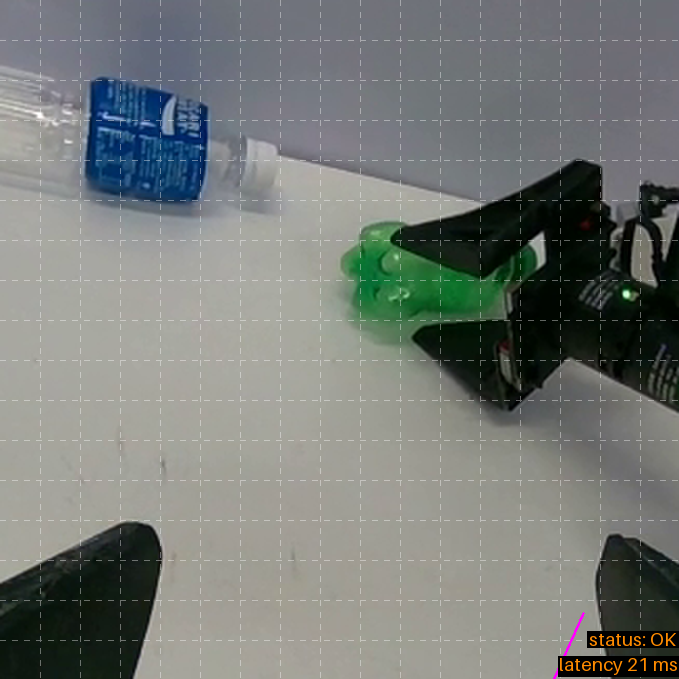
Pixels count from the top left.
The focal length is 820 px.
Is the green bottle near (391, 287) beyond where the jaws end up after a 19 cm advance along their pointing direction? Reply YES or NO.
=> YES.
